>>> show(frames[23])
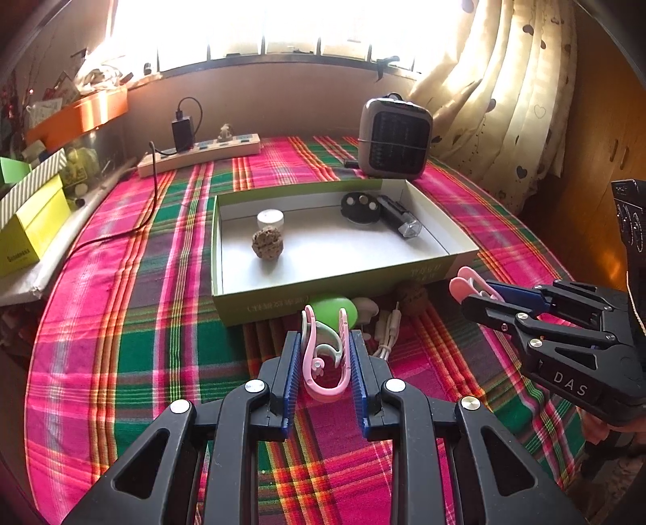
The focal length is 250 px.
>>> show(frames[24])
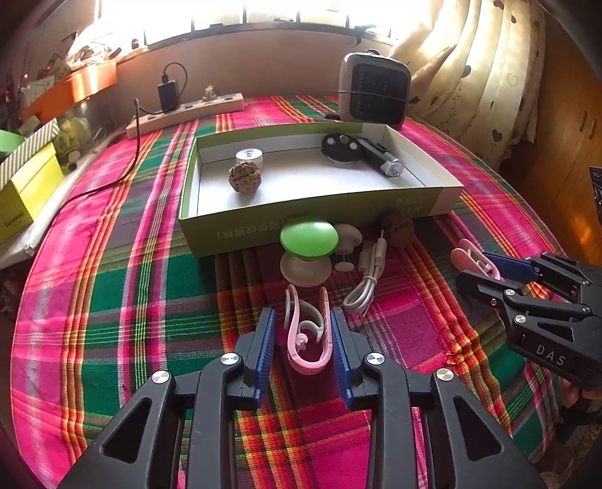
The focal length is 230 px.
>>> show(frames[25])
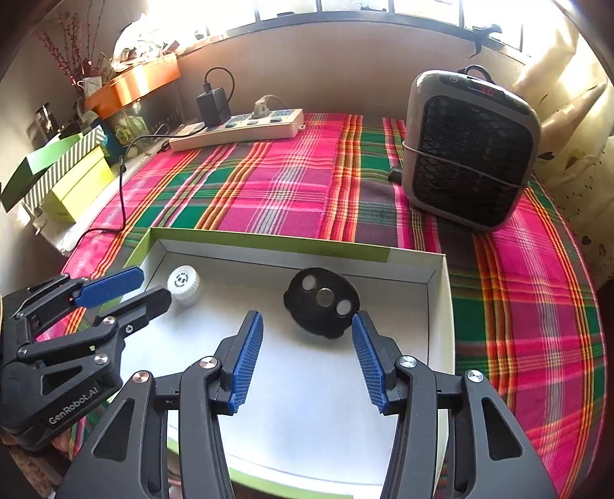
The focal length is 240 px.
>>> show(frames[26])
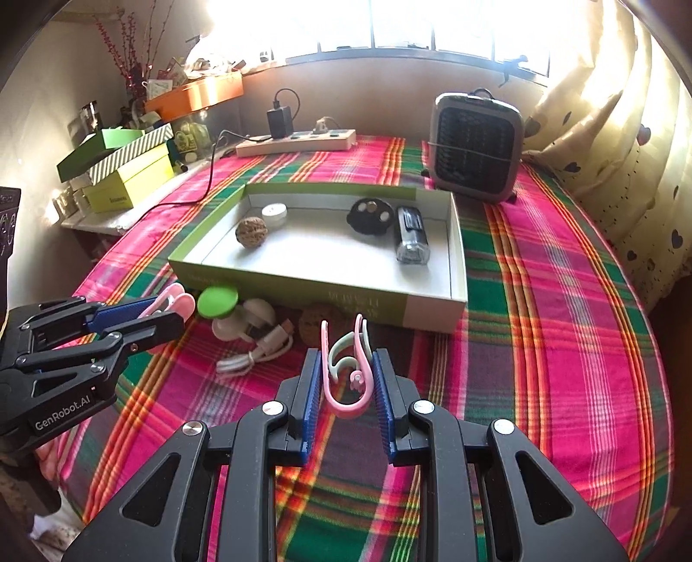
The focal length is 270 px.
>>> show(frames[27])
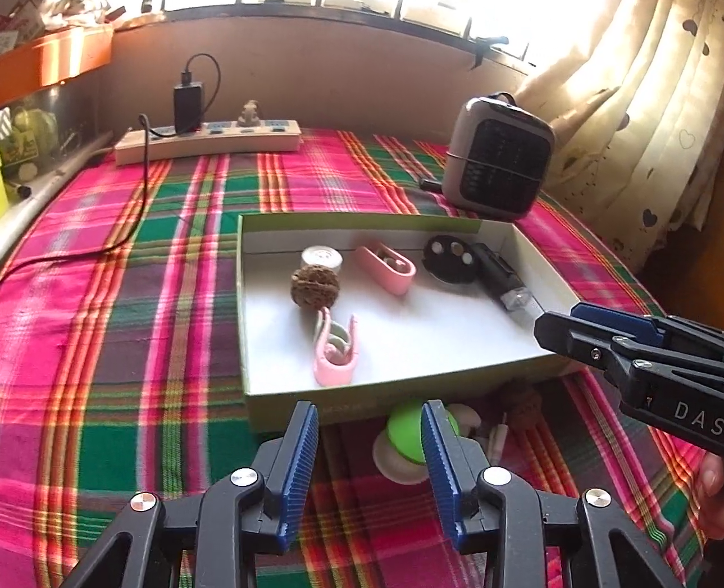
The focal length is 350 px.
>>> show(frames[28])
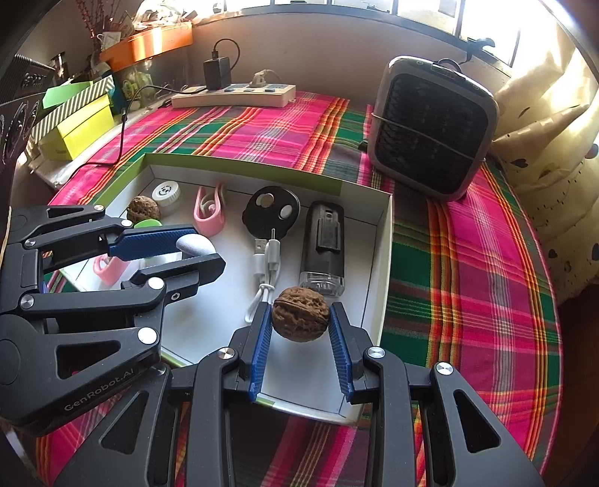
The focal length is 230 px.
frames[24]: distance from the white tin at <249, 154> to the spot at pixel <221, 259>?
117 mm
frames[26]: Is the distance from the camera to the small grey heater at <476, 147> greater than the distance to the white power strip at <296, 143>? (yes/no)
no
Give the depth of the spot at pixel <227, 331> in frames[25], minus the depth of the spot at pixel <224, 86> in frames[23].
-292 mm
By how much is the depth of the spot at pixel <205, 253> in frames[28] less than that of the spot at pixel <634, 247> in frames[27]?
628 mm
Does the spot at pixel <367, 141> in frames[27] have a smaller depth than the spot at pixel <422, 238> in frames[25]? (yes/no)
no
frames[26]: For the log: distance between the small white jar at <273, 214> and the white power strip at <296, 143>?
288 mm
